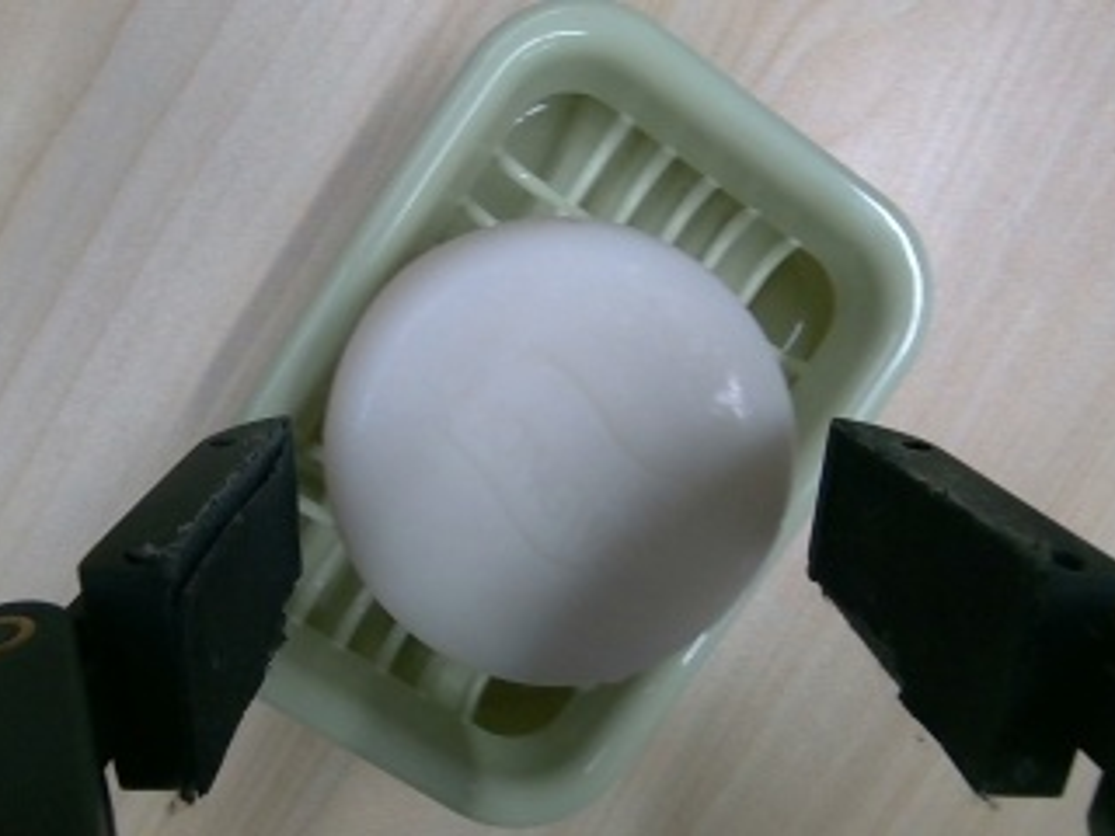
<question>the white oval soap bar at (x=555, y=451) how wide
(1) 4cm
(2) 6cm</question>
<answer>(2) 6cm</answer>
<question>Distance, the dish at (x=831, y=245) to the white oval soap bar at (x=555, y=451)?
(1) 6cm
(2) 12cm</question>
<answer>(1) 6cm</answer>
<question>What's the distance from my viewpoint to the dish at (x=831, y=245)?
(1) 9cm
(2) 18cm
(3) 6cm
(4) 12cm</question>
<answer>(4) 12cm</answer>
